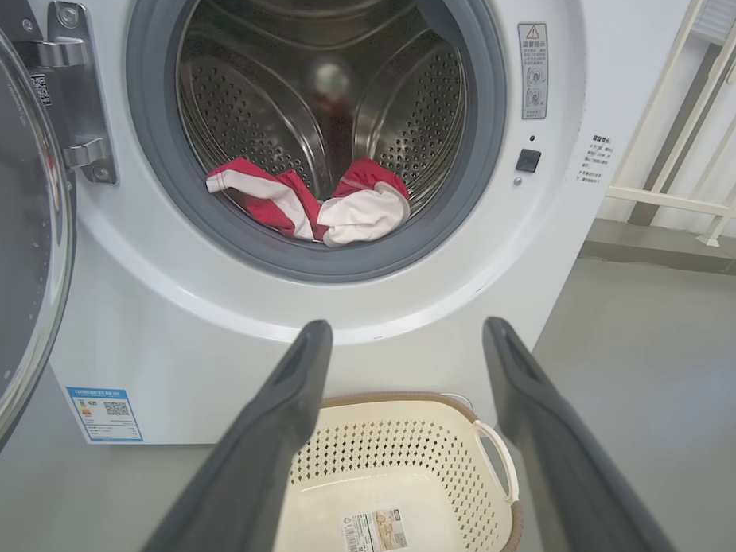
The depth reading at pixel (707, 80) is 40 inches.
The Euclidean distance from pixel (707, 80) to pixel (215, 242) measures 56 inches.
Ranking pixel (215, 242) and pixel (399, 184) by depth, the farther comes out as pixel (399, 184).
